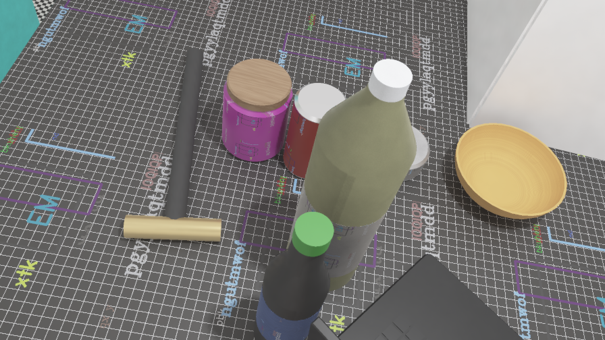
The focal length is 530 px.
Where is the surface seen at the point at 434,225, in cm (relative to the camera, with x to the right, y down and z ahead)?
(17.4, 7.3, 69.8)

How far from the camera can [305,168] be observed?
68.9 centimetres

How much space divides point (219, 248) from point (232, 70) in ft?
0.712

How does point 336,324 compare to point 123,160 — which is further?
point 123,160

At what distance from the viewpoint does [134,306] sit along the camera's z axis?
1.898 feet

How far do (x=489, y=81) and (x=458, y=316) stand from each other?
338 mm

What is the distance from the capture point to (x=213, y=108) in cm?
75.9

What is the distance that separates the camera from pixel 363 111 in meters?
0.414

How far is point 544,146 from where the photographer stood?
74.5 cm

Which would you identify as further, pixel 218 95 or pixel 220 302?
pixel 218 95

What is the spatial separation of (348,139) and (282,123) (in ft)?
0.832

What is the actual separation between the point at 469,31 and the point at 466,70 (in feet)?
0.305

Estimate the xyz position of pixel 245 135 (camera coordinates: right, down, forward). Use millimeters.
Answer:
(-72, -43, 666)

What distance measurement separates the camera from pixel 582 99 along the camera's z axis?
2.392ft

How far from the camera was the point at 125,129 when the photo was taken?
71.5 centimetres

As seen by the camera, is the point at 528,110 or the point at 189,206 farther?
the point at 528,110

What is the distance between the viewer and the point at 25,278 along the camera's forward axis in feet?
1.899
